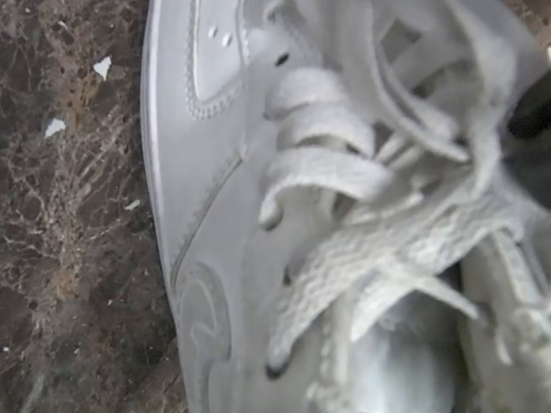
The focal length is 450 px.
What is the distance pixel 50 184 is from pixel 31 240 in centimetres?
2.1

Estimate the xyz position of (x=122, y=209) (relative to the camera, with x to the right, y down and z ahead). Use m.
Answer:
(-0.058, 0.001, 0.169)

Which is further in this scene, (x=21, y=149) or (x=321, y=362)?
(x=21, y=149)

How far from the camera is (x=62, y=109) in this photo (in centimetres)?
17.3

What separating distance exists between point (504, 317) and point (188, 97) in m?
0.091

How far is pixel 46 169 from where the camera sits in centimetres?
16.8

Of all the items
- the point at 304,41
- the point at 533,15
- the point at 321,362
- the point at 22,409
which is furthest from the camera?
the point at 533,15

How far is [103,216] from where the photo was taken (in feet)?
0.550

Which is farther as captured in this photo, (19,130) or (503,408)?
(19,130)

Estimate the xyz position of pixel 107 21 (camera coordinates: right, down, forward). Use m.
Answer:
(-0.065, -0.065, 0.181)

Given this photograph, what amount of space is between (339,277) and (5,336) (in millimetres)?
145

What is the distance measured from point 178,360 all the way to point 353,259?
0.379 feet

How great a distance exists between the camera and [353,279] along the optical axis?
66mm

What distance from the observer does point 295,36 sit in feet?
0.344

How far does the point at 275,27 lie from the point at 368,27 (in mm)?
25

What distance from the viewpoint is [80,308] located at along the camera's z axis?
0.526 ft

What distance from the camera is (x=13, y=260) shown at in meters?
0.161

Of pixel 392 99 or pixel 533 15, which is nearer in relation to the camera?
pixel 392 99

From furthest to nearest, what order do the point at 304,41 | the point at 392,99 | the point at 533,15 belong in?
the point at 533,15, the point at 304,41, the point at 392,99

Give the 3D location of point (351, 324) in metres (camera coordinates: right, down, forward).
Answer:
(0.010, 0.015, 0.063)

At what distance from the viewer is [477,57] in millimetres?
77

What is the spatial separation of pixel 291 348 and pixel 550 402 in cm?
3.6

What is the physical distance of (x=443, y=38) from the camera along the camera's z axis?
85mm
